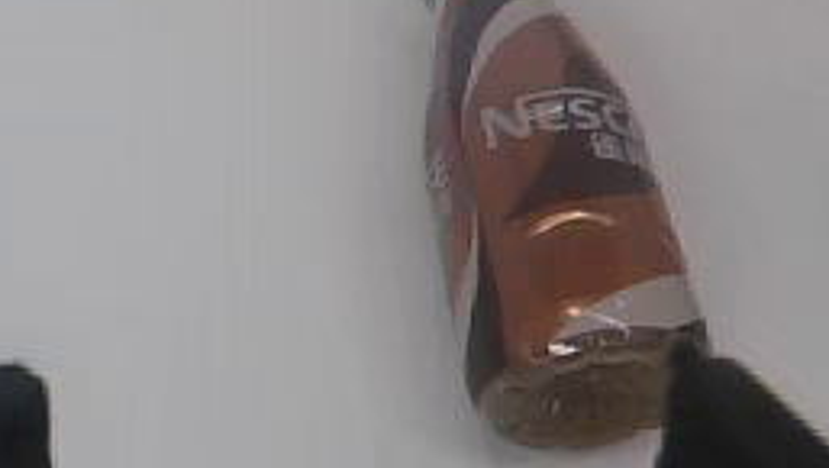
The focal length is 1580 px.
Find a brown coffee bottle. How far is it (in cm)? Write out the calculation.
Pixel: (562, 253)
Endpoints: (429, 187), (641, 134)
Apparent span = sqrt((641 - 429)^2 + (187 - 134)^2) = 219 px
Actual span ≈ 5.5 cm
Distance = focal length * actual span / apparent span = 1580 * 5.5 / 219 = 39.7 cm
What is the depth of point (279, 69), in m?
0.472
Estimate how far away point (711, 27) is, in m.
0.473
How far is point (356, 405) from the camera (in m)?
0.407
